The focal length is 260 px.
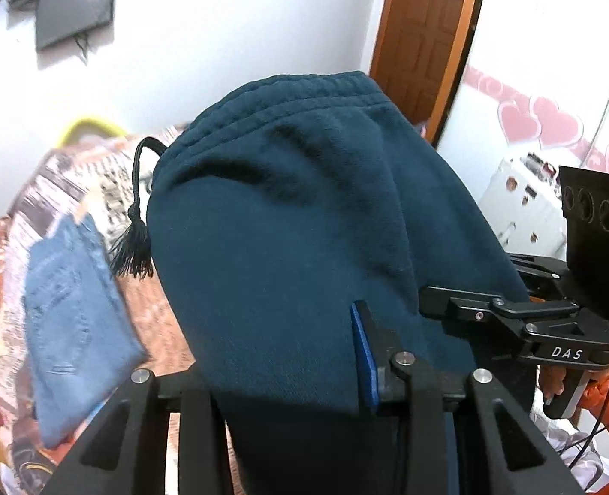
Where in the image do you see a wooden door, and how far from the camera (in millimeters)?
(422,34), 1306 millimeters

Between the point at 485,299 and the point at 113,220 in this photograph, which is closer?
the point at 485,299

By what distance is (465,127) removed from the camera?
0.983 metres

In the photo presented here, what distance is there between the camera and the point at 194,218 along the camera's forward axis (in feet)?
0.352

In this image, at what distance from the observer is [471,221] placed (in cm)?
14.3

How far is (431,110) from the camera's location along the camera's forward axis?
1.589 m

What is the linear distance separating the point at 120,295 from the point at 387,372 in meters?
0.334

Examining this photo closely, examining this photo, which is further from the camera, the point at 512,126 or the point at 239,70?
the point at 239,70

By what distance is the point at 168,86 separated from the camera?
105.8cm

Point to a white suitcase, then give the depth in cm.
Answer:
(525, 206), 64.0 cm

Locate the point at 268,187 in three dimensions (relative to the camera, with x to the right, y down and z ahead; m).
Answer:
(-0.017, -0.028, 0.120)

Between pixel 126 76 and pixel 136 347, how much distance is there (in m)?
1.322

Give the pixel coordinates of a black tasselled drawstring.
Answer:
(133, 245)

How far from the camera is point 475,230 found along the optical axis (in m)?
0.143

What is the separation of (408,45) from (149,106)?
1.814m

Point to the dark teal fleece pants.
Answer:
[311, 232]

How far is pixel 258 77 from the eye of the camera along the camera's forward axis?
4.574 ft

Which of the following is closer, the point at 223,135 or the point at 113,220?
the point at 223,135

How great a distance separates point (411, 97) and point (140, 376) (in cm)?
217.3

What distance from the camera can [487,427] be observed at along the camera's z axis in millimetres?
43

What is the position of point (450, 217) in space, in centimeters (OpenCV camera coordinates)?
(8.7, -1.8, 14.1)
